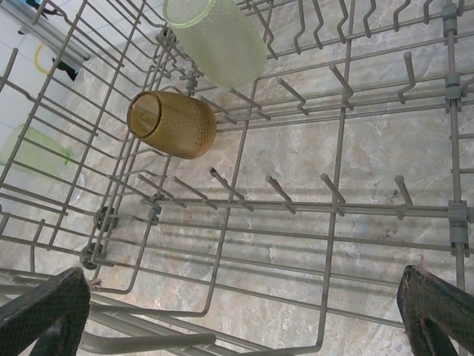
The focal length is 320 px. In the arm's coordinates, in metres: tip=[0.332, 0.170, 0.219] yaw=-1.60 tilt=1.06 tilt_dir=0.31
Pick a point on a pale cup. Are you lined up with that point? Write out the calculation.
Pale cup: at (216, 29)
Where the gripper would land if lowered vertically: (377, 322)
Error right in the picture ≈ -0.069 m
Error up in the picture ≈ 0.244 m
Picture right, in the arm's axes = (cos(yaw), sin(yaw)) = (cos(-1.60), sin(-1.60)) = (-0.029, -1.000)
Picture up, in the arm's axes = (-sin(yaw), cos(yaw)) = (1.000, -0.029)
Move = error right * picture right + error up * picture up = -0.069 * (-0.029, -1.000) + 0.244 * (1.000, -0.029) = (0.246, 0.062) m
New position = tip + move = (0.332, 0.170) + (0.246, 0.062) = (0.578, 0.232) m
Distance to move = sqrt(0.246^2 + 0.062^2) = 0.254 m
Lined up (within 0.02 m)? 0.254 >= 0.02, so no
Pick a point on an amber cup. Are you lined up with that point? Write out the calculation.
Amber cup: at (171, 123)
Where the gripper would land if lowered vertically: (377, 322)
Error right in the picture ≈ -0.141 m
Error up in the picture ≈ 0.180 m
Picture right, in the arm's axes = (cos(yaw), sin(yaw)) = (cos(-1.60), sin(-1.60)) = (-0.029, -1.000)
Picture up, in the arm's axes = (-sin(yaw), cos(yaw)) = (1.000, -0.029)
Move = error right * picture right + error up * picture up = -0.141 * (-0.029, -1.000) + 0.180 * (1.000, -0.029) = (0.184, 0.136) m
New position = tip + move = (0.332, 0.170) + (0.184, 0.136) = (0.516, 0.306) m
Distance to move = sqrt(0.184^2 + 0.136^2) = 0.229 m
Lined up (within 0.02 m)? 0.229 >= 0.02, so no
